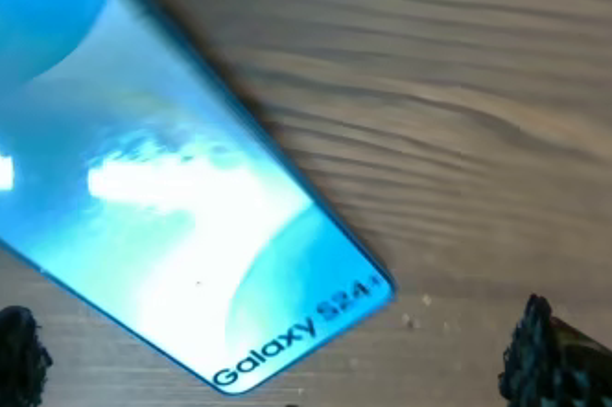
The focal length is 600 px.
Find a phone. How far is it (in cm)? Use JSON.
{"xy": [52, 111], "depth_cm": 14.6}
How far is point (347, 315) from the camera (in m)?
0.21
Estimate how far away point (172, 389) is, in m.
0.22
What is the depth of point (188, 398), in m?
0.22
